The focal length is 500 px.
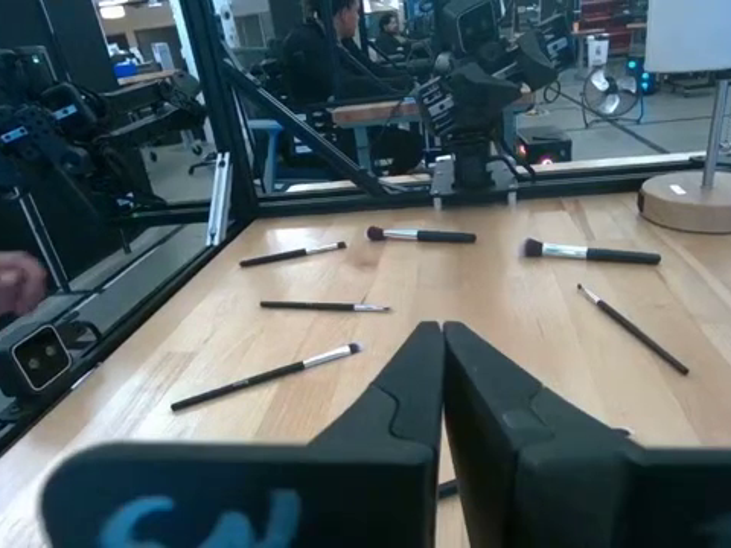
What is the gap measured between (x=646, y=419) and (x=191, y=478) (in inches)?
12.88

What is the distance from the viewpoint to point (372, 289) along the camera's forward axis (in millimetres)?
512

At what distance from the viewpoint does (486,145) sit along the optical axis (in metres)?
0.672

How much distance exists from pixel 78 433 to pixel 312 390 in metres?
0.176

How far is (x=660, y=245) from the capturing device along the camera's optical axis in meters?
0.501

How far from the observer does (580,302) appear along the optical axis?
1.405 feet

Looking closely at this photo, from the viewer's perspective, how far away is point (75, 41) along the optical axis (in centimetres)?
271.7

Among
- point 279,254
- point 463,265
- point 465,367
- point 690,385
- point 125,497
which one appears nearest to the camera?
point 125,497

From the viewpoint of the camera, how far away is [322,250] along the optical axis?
0.632 m

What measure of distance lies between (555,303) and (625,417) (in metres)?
0.148

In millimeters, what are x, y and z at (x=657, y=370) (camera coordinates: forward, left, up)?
(333, -202, -67)

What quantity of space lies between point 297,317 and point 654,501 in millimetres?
456

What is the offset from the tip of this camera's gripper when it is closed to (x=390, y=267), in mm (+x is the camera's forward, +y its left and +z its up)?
(448, -13, 26)

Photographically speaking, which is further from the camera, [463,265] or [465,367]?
[463,265]

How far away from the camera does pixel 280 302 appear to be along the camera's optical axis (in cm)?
51.2

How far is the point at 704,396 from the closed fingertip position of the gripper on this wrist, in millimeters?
286

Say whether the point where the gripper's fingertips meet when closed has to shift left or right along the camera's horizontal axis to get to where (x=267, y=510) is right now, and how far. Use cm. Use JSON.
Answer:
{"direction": "left", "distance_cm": 2.3}

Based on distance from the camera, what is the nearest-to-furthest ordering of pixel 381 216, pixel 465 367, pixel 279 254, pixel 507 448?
pixel 507 448 → pixel 465 367 → pixel 279 254 → pixel 381 216

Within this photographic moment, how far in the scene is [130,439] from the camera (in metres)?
0.358

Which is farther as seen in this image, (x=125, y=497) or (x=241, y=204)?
(x=241, y=204)

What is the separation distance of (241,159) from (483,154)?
14.34 inches

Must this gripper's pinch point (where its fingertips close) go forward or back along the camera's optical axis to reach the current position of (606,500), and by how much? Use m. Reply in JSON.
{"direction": "back", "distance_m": 0.069}

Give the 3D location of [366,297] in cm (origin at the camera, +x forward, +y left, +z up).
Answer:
(50.0, -0.1, -2.4)

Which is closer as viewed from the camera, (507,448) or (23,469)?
(507,448)

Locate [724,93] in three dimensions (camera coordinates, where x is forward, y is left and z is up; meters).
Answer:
(0.491, -0.371, 0.187)

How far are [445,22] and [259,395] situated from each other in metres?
0.445

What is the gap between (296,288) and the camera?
1.788 ft
